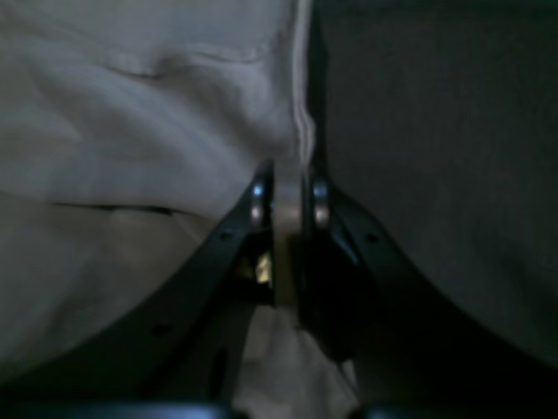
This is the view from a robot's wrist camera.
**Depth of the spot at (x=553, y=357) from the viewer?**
Approximately 17.3 centimetres.

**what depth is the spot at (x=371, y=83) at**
17.7 centimetres, roughly.

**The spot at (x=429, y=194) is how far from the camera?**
Looks like 17.6 centimetres.

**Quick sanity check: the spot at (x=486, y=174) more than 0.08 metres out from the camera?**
yep

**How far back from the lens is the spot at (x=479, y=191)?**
About 17.3 centimetres from the camera.

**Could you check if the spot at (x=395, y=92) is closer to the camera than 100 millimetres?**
nope

